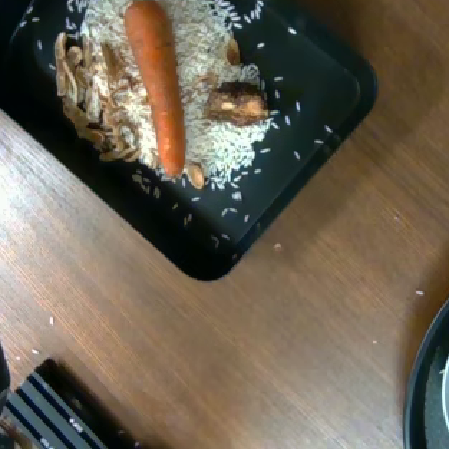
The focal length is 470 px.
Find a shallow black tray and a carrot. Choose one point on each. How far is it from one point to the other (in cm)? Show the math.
Shallow black tray: at (20, 12), depth ≈ 36.9 cm
Carrot: at (147, 23), depth ≈ 31.9 cm
Gap across the image ≈ 11.4 cm
Depth gap = 36.9 − 31.9 = 5.0 cm
Distance = √(gap across the image² + depth gap²) = √(11.4² + 5.0²) = 12.4 cm
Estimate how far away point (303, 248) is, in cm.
35.0
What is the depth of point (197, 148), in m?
0.349
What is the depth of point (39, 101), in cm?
37.9
